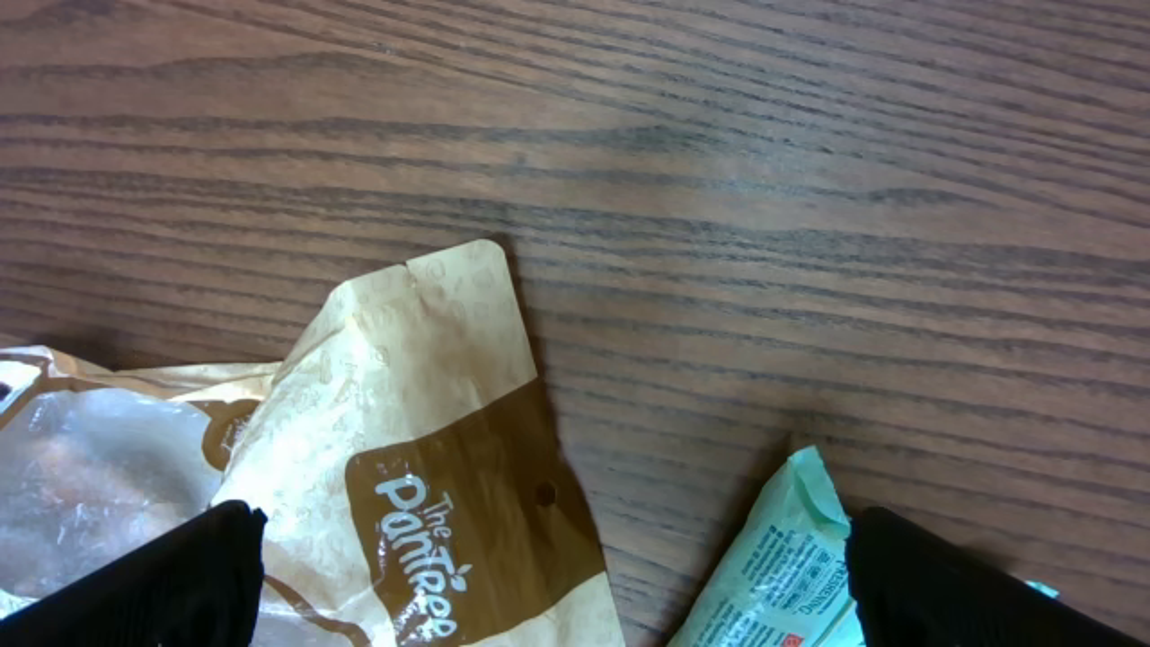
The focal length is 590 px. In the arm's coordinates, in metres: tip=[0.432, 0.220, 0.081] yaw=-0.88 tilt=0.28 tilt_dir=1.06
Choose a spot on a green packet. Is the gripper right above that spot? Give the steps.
Green packet: at (777, 601)
Spot straight below the gripper: (600, 388)
Error right in the image ≈ 0.050 m
Error up in the image ≈ -0.051 m
Image right, in the arm's axes = (cos(yaw), sin(yaw)) = (cos(-0.88), sin(-0.88)) = (0.637, -0.771)
Image up, in the arm's axes = (-sin(yaw), cos(yaw)) = (0.771, 0.637)
Move = error right × image right + error up × image up = 0.050 × (0.637, -0.771) + (-0.051) × (0.771, 0.637) = (-0.007, -0.071) m
Goal = tip + move = (0.432, 0.220) + (-0.007, -0.071) = (0.425, 0.149) m
Distance to move = √((-0.007)² + (-0.071)²) = 0.071 m
Lined up (within 0.02 m)? 0.071 ≥ 0.02, so no
